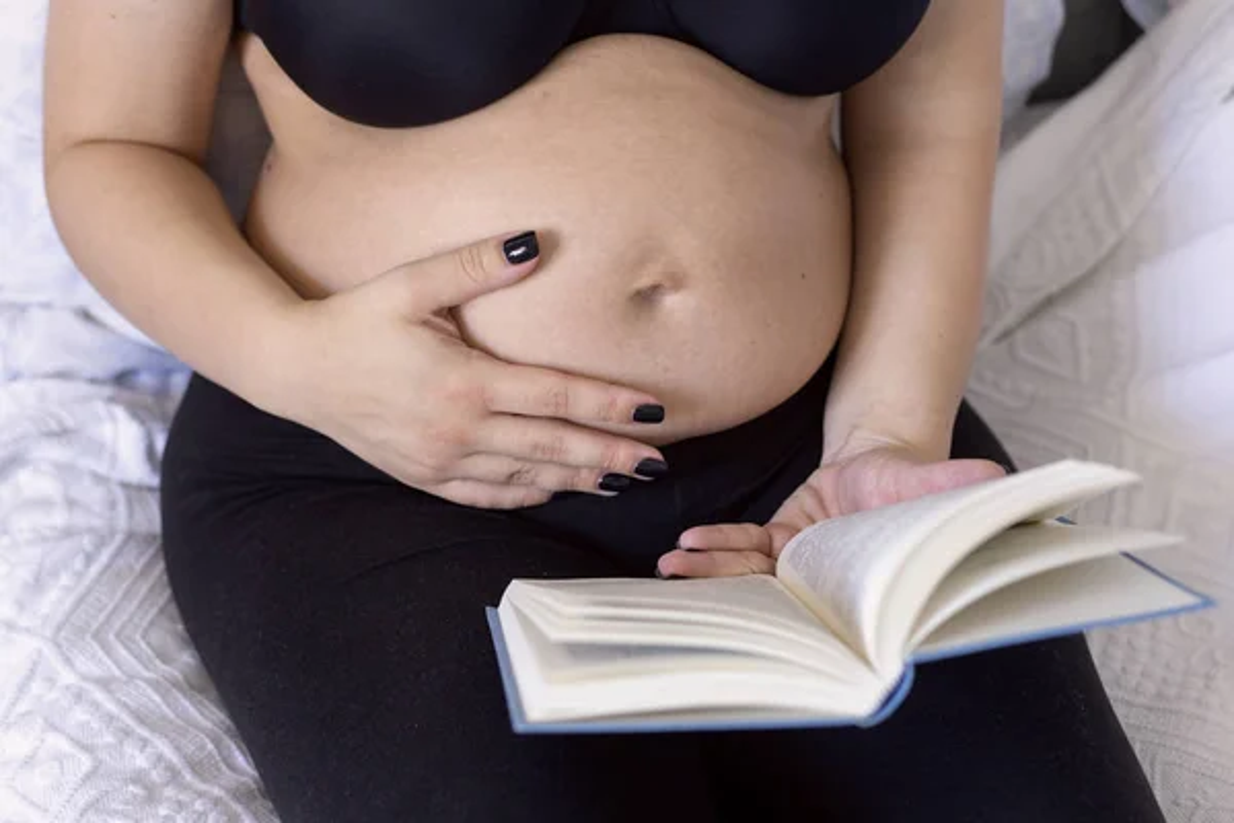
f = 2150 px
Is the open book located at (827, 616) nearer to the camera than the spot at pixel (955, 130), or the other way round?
In this photo, of the spot at pixel (955, 130) and the open book located at (827, 616), the one closer to the camera is the open book located at (827, 616).
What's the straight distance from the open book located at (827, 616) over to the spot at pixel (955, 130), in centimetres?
Taking depth into account, the open book located at (827, 616) and the spot at pixel (955, 130) are 38.7 cm apart.
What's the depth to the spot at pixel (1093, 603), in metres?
Along the camera's viewing axis, the spot at pixel (1093, 603) is 0.855 m out.
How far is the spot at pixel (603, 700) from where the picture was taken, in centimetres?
Measured from the camera, the spot at pixel (603, 700) is 82.7 cm away.
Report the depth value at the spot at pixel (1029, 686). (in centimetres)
The z-distance from the camera to the spot at pixel (1029, 686) is 100.0 cm.
